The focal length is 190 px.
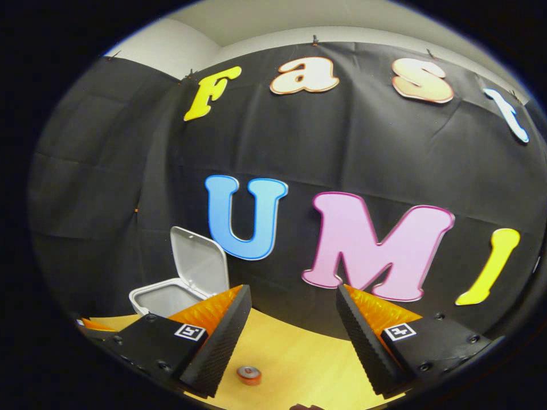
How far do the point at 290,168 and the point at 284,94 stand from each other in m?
0.347

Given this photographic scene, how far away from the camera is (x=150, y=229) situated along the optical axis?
2.574ft

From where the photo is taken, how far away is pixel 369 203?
44.8 centimetres

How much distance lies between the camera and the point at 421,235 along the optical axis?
1.190 feet

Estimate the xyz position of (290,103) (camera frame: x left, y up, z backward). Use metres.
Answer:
(-0.050, 0.410, -0.552)

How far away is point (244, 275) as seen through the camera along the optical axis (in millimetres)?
717

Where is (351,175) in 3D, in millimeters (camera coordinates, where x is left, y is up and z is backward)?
(-219, 98, -471)

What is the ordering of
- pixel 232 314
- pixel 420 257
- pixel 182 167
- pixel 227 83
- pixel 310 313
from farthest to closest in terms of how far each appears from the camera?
pixel 182 167 > pixel 227 83 > pixel 310 313 > pixel 420 257 > pixel 232 314

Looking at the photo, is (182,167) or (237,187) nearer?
(237,187)

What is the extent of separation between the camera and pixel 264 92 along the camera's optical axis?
23.57 inches

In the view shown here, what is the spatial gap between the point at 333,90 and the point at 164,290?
968 mm

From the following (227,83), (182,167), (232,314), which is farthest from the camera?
(182,167)

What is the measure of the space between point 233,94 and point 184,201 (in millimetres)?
655

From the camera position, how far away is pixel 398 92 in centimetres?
36.4

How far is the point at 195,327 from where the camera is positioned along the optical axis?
69 mm

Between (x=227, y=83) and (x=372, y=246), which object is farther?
(x=227, y=83)

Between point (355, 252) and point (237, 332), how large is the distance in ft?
1.516

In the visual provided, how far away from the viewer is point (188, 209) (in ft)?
2.845

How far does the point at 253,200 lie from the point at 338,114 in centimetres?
43.6

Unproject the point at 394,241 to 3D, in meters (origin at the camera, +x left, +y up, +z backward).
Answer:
(-0.330, -0.112, -0.408)

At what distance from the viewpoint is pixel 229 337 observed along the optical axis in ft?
0.260

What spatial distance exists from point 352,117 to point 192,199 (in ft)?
2.598
